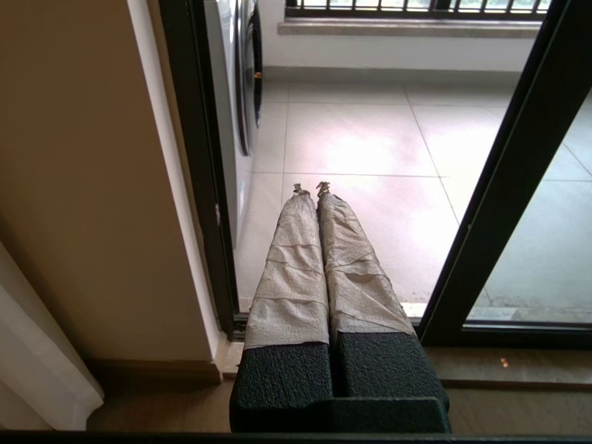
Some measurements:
Operator: I need to know which is nearer the camera, the spot at (190, 325) or the spot at (462, 38). Format: JSON
Robot: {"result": "spot at (190, 325)"}
Operator: Does the spot at (88, 379) lie beyond 1900 millimetres of the camera? Format: JSON
Robot: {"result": false}
Operator: From the camera's point of view, which is nearer: the spot at (206, 362) or the spot at (573, 50)? Format: JSON
Robot: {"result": "spot at (573, 50)"}
Operator: What's the camera's distance to the spot at (290, 128), in millimetres? Format: JSON
Robot: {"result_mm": 1811}
Operator: Camera distance of the spot at (148, 334), in millimetres? Format: JSON
Robot: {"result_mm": 845}
Operator: how far is the spot at (190, 325) from the spot at (148, 334) in real life
(in millimetres) Format: JSON
Robot: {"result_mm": 108}
